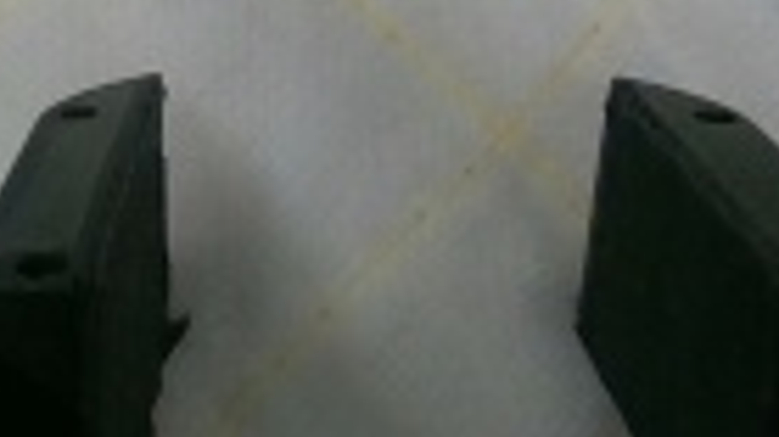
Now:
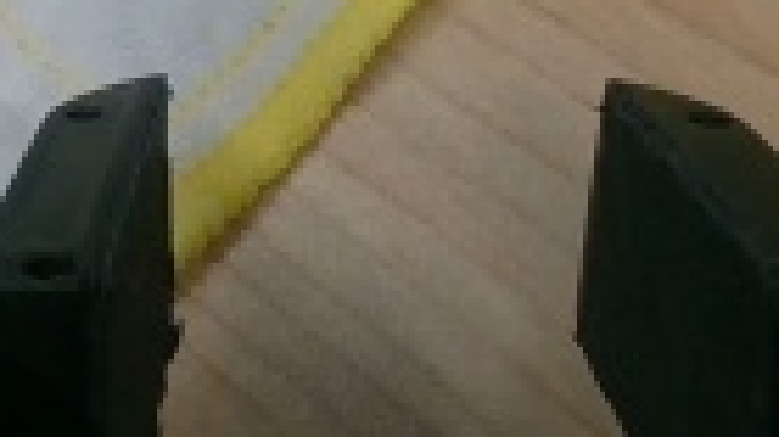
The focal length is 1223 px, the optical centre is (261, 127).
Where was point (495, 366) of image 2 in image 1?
out of view
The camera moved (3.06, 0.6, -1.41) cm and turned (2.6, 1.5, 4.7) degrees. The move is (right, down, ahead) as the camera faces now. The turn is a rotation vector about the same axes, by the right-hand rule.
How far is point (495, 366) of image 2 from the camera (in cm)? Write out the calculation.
Match in image 1: out of view, so can't triangulate
Estimated depth ≈ 11.7 cm
